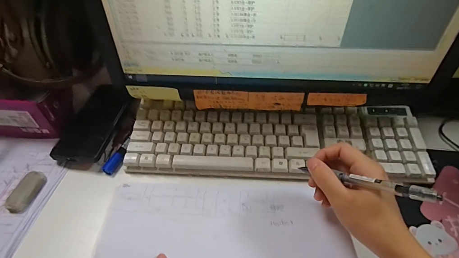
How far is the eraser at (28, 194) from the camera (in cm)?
35.9
